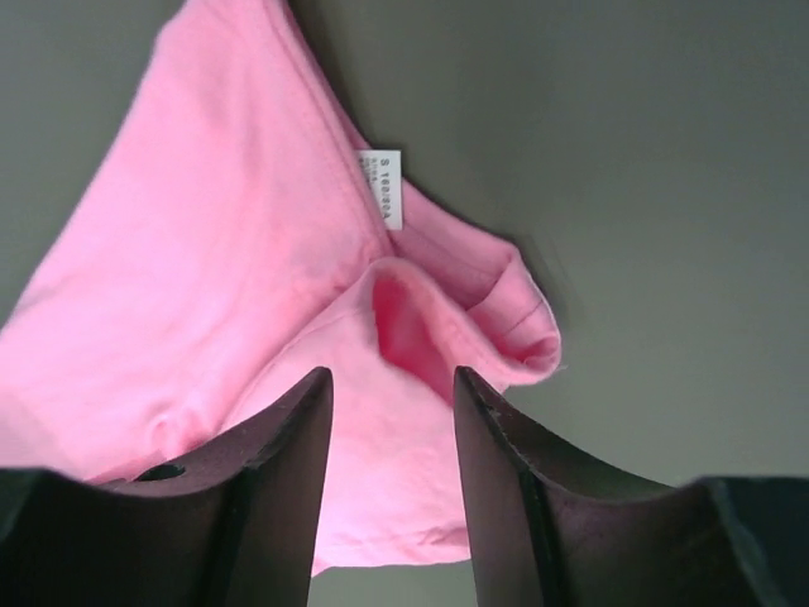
Ignoring left-right and up-down, how far ahead of the fingers along the gripper's pointing direction is the pink cloth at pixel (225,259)?
Options: 6.0 centimetres | 8.7 centimetres | 12.6 centimetres
8.7 centimetres

how far left-right is the pink cloth relative to the hand
Options: right: 8.0 centimetres | left: 8.0 centimetres
left: 8.0 centimetres

Check the distance from my fingertips to the white label.
Options: 8.3 centimetres | 4.4 centimetres
8.3 centimetres

